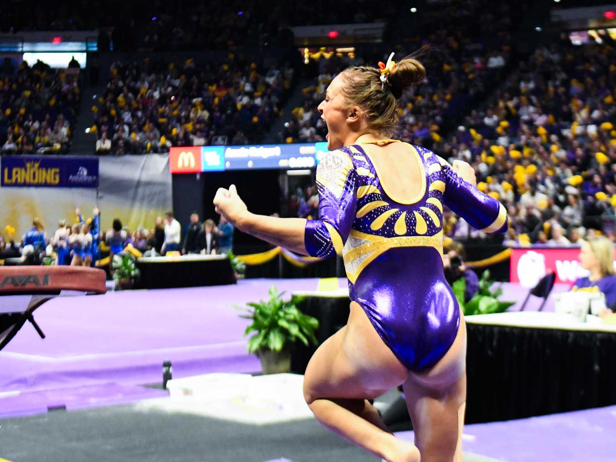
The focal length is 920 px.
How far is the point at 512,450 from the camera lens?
4431mm

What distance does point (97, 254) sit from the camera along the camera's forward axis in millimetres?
20393

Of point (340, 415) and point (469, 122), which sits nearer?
point (340, 415)

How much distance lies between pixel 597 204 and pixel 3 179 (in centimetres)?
1317

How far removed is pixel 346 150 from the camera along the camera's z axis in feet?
8.53

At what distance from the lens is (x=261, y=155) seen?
2360 centimetres

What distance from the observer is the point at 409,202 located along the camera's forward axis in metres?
2.57

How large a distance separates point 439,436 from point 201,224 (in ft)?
65.1

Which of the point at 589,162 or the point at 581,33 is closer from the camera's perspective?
the point at 589,162

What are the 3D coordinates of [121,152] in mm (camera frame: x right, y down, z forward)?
(-4804, -2029, 23355)

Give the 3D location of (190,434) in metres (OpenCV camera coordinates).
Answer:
(-0.83, 1.45, 6.52)

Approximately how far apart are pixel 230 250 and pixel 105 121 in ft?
20.7

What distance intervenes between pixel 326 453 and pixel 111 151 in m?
18.5

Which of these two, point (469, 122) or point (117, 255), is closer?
point (117, 255)

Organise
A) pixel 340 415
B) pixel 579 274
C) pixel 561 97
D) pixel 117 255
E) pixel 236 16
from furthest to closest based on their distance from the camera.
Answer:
pixel 236 16 > pixel 561 97 > pixel 117 255 > pixel 579 274 > pixel 340 415

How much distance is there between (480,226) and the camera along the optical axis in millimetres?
2970

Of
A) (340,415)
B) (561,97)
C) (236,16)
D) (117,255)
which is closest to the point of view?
(340,415)

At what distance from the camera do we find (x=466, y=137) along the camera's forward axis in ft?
77.6

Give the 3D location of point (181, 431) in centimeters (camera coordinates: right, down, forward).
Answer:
(-91, 145, 662)

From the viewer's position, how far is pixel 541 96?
2404cm

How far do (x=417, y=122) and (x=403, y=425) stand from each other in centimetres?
1897

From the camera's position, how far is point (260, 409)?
24.2ft

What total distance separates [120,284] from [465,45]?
1409cm
